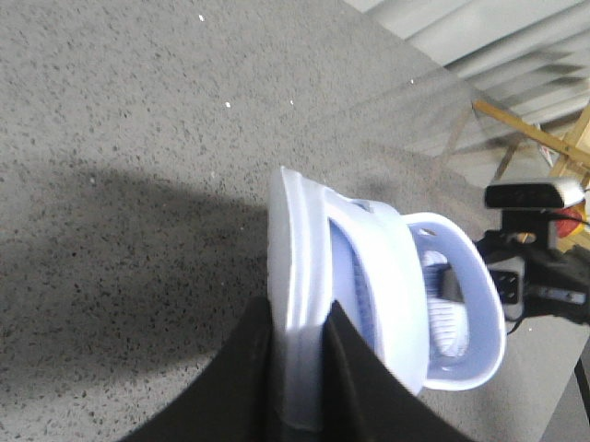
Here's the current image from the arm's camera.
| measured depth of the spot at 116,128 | 10.3 in. |
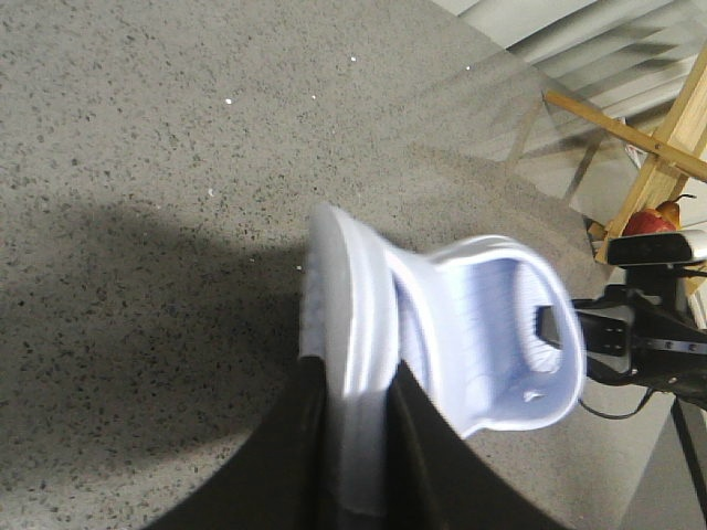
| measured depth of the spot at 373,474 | 3.8 in. |
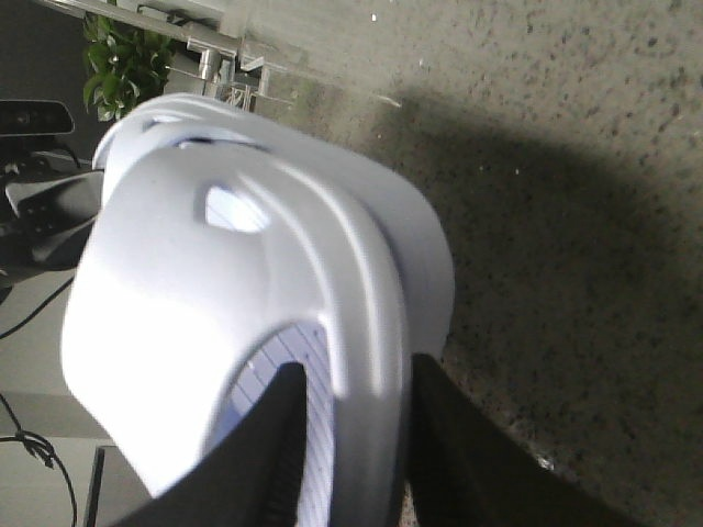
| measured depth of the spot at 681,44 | 6.0 in. |
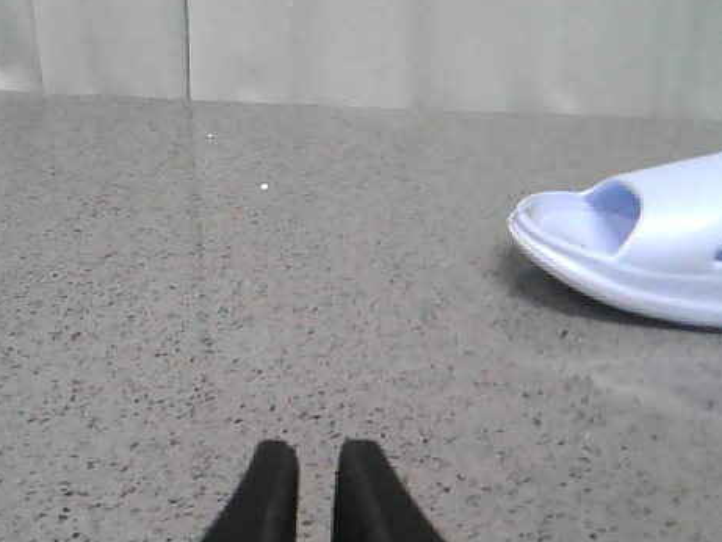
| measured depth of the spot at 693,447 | 10.0 in. |
